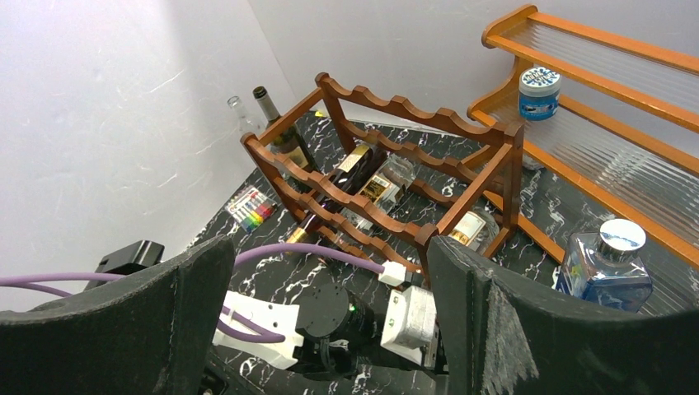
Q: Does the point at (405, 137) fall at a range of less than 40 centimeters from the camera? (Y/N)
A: N
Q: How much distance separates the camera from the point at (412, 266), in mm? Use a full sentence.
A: The point at (412, 266) lies at roughly 547 millimeters from the camera.
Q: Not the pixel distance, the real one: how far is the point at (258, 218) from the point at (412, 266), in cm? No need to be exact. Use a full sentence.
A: Measured point to point, the point at (258, 218) and the point at (412, 266) are 49 centimeters apart.
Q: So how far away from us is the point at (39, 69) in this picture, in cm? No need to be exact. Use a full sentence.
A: Along the camera's viewing axis, the point at (39, 69) is 64 centimeters out.
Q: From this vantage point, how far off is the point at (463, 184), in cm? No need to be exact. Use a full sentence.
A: The camera sees the point at (463, 184) at a depth of 79 centimeters.
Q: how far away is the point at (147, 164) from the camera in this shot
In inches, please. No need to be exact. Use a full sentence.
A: The camera is separated from the point at (147, 164) by 33 inches.
